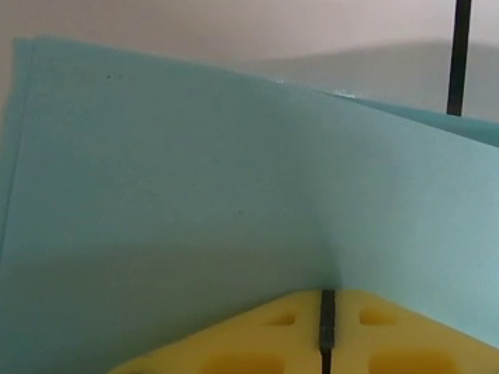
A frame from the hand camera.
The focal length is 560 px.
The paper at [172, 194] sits 35 millimeters from the gripper's fingertips.
